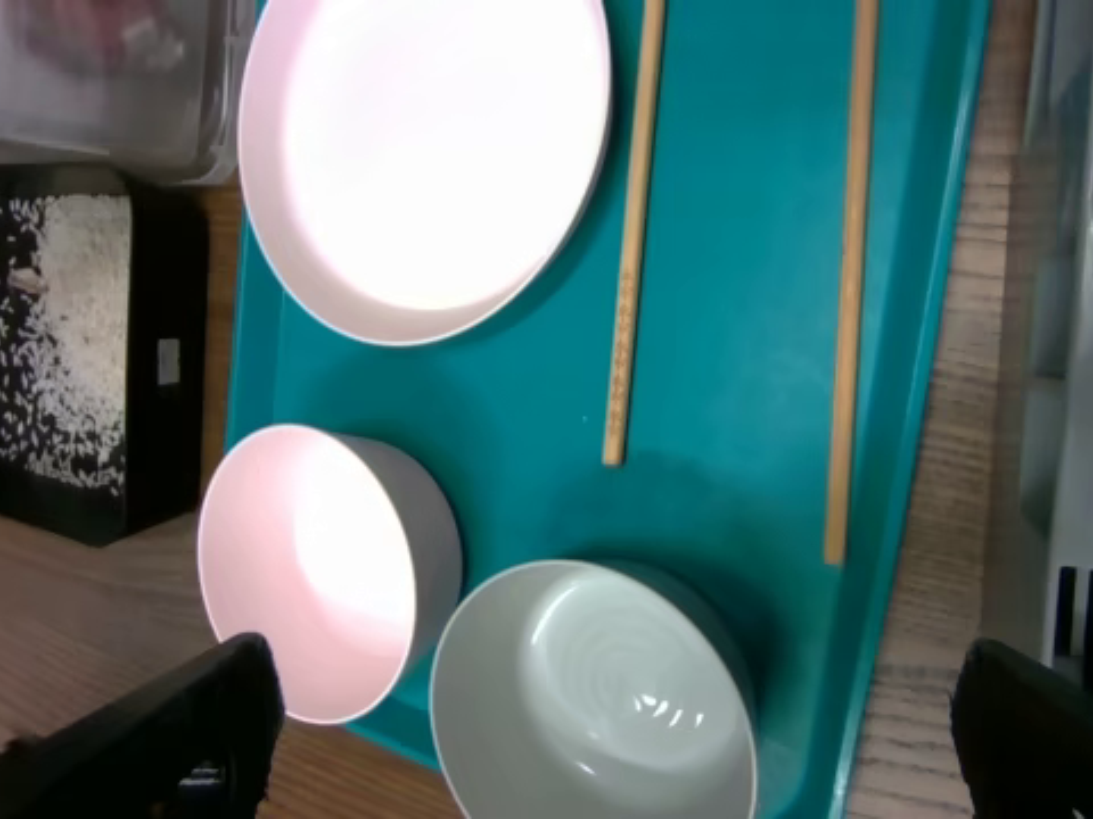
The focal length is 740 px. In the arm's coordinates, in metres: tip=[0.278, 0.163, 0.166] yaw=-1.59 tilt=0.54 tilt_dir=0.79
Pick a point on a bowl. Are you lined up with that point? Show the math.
Bowl: pixel (329, 531)
Going straight down, the gripper lands at: (814, 481)
Offset right in the picture ≈ -0.218 m
Offset up in the picture ≈ -0.040 m
Picture right, in the arm's axes = (cos(yaw), sin(yaw)) = (cos(-1.59), sin(-1.59)) = (-0.019, -1.000)
Picture up, in the arm's axes = (-sin(yaw), cos(yaw)) = (1.000, -0.019)
Move = offset right × picture right + offset up × picture up = -0.218 × (-0.019, -1.000) + (-0.040) × (1.000, -0.019) = (-0.036, 0.219) m
New position = tip + move = (0.278, 0.163) + (-0.036, 0.219) = (0.242, 0.382) m
Length of the move = √((-0.036)² + 0.219²) = 0.222 m
Lined up (within 0.02 m)? 0.222 ≥ 0.02, so no
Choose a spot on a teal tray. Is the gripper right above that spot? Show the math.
Teal tray: pixel (486, 401)
Going straight down, the gripper lands at: (814, 481)
Offset right in the picture ≈ -0.133 m
Offset up in the picture ≈ 0.022 m
Picture right, in the arm's axes = (cos(yaw), sin(yaw)) = (cos(-1.59), sin(-1.59)) = (-0.019, -1.000)
Picture up, in the arm's axes = (-sin(yaw), cos(yaw)) = (1.000, -0.019)
Move = offset right × picture right + offset up × picture up = -0.133 × (-0.019, -1.000) + 0.022 × (1.000, -0.019) = (0.025, 0.133) m
New position = tip + move = (0.278, 0.163) + (0.025, 0.133) = (0.303, 0.296) m
Length of the move = √(0.025² + 0.133²) = 0.135 m
Lined up (within 0.02 m)? 0.135 ≥ 0.02, so no
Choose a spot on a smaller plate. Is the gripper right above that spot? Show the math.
Smaller plate: pixel (424, 105)
Going straight down, the gripper lands at: (814, 481)
Offset right in the picture ≈ -0.162 m
Offset up in the picture ≈ 0.146 m
Picture right, in the arm's axes = (cos(yaw), sin(yaw)) = (cos(-1.59), sin(-1.59)) = (-0.019, -1.000)
Picture up, in the arm's axes = (-sin(yaw), cos(yaw)) = (1.000, -0.019)
Move = offset right × picture right + offset up × picture up = -0.162 × (-0.019, -1.000) + 0.146 × (1.000, -0.019) = (0.149, 0.159) m
New position = tip + move = (0.278, 0.163) + (0.149, 0.159) = (0.427, 0.322) m
Length of the move = √(0.149² + 0.159²) = 0.218 m
Lined up (within 0.02 m)? 0.218 ≥ 0.02, so no
